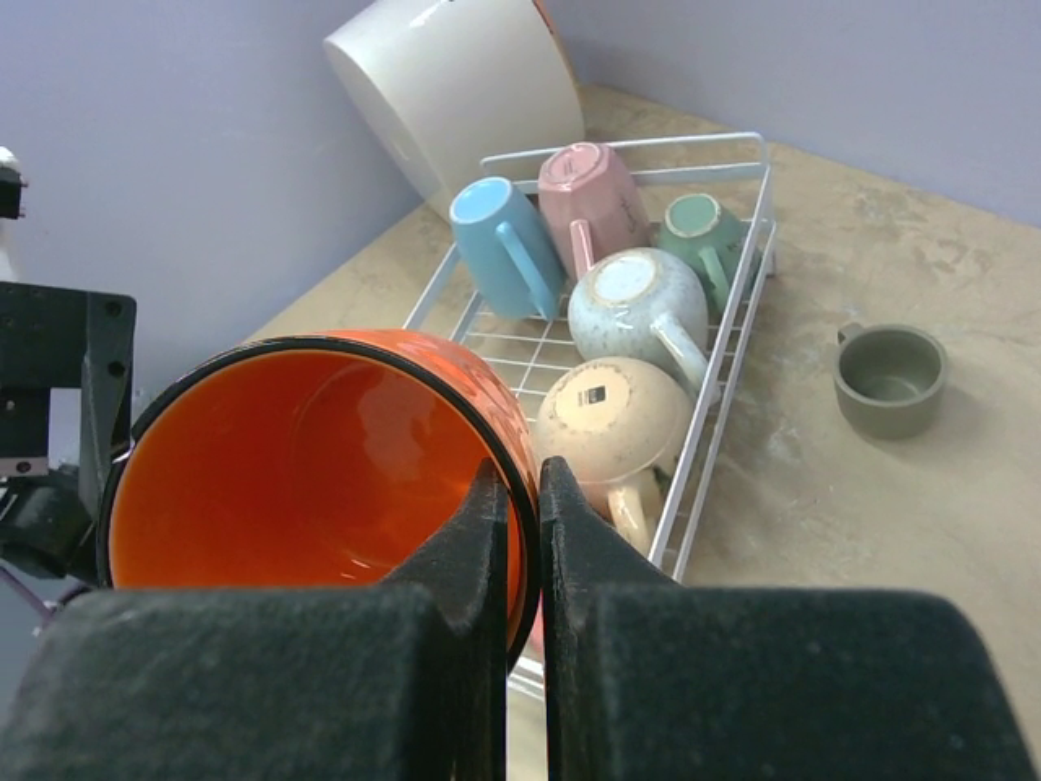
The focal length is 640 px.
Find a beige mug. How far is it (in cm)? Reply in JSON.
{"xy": [615, 414], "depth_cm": 36.2}
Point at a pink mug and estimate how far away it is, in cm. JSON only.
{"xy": [591, 204], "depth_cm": 48.3}
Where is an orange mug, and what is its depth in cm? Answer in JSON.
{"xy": [304, 459], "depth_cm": 17.2}
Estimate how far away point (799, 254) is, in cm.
55.8
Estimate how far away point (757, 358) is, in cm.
51.3
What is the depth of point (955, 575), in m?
0.370
